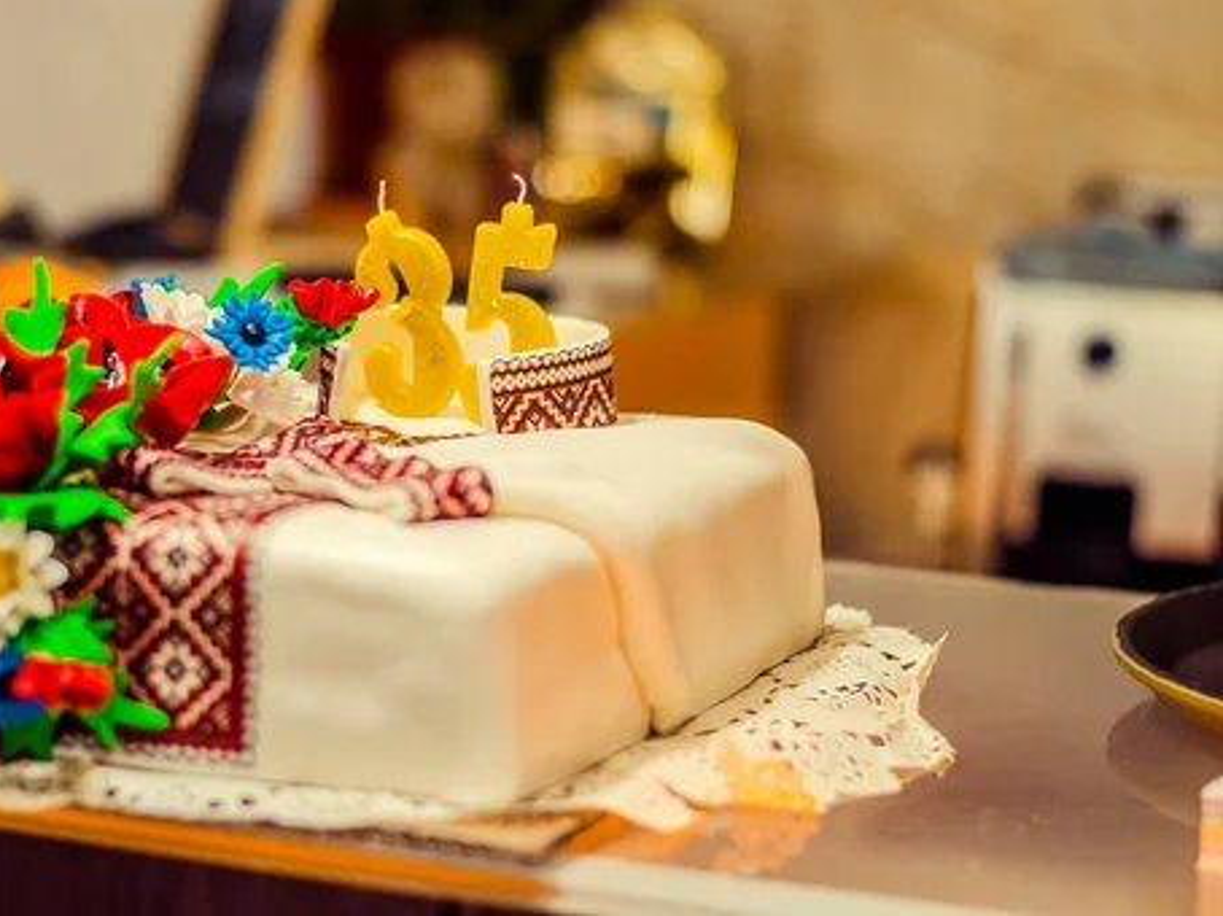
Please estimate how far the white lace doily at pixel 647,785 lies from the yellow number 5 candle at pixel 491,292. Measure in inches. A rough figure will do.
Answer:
9 inches.
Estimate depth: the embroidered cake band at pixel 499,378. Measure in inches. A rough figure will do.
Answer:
44 inches.
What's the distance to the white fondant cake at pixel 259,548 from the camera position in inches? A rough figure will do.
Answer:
40 inches.
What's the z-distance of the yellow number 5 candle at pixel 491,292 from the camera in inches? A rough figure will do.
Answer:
46 inches.
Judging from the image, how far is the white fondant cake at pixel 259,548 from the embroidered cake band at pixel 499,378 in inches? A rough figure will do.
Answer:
6 inches.
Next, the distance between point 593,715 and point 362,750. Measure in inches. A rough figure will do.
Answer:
3 inches.
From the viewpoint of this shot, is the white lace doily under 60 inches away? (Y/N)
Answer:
Y.
